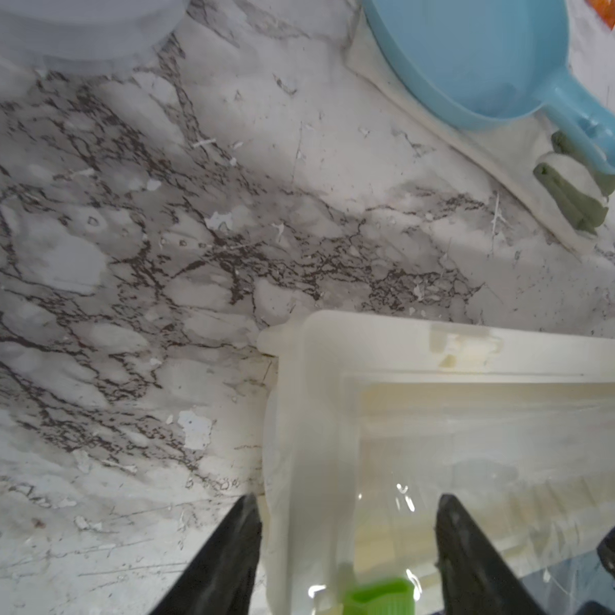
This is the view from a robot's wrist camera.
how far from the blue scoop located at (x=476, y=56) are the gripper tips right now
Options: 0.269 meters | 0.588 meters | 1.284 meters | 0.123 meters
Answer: 0.269 meters
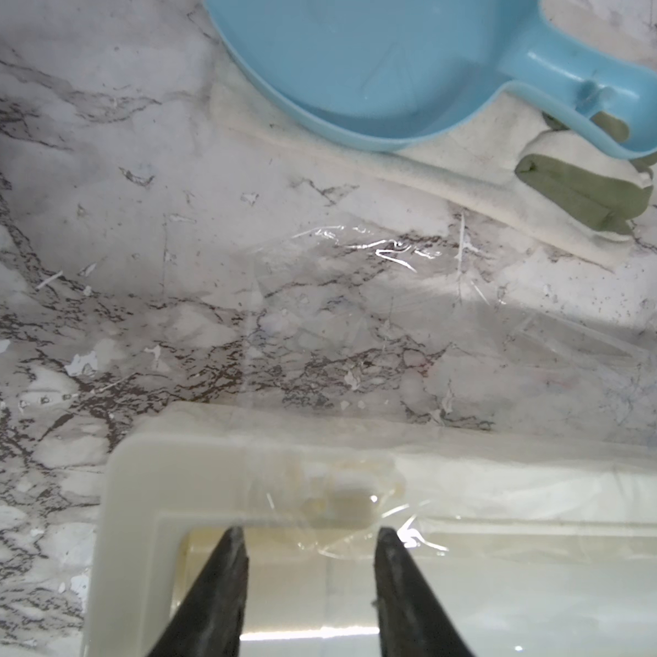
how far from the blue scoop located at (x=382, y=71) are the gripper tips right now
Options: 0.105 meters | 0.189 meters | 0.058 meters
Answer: 0.189 meters
